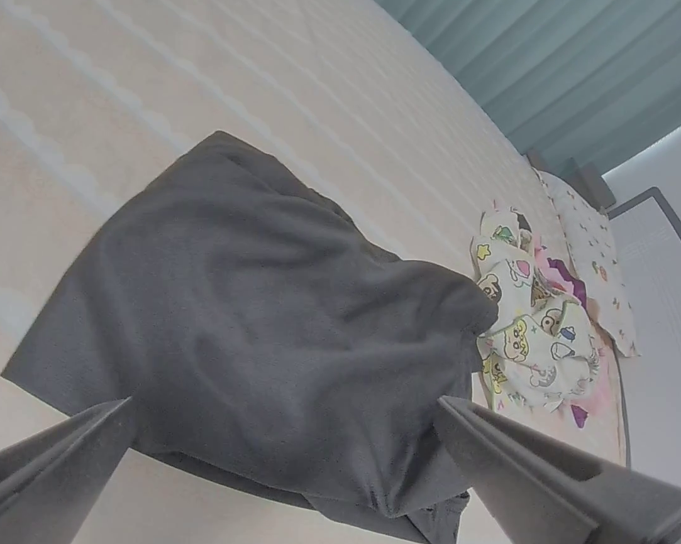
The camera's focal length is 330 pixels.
how far the point at (17, 322) from the point at (475, 12)
Options: 0.65 m | 1.69 m | 0.40 m | 1.05 m
-> 1.69 m
Let me know the depth of the point at (188, 161).
Options: 0.17 m | 0.34 m
-> 0.17 m
Guess how far the point at (431, 386) is from the lens.
Options: 0.11 m | 0.50 m | 0.24 m
-> 0.24 m
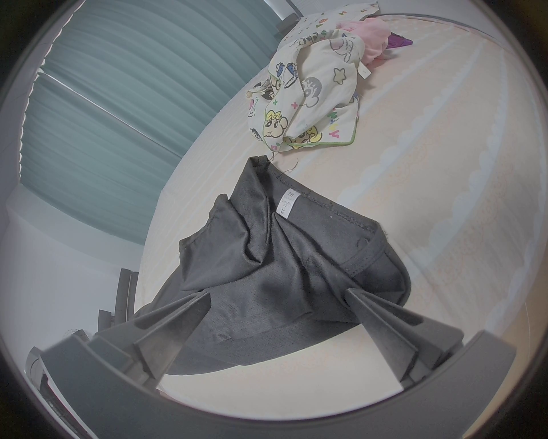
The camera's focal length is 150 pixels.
how far the point at (355, 277) from the point at (146, 149)
Options: 1.84 m | 1.23 m
-> 1.84 m
Let me know the depth of the point at (367, 318).
Options: 0.06 m | 0.13 m
-> 0.06 m
Guess how far the point at (355, 277) is from the lens.
Options: 0.15 m | 0.09 m | 0.45 m | 0.26 m
-> 0.09 m
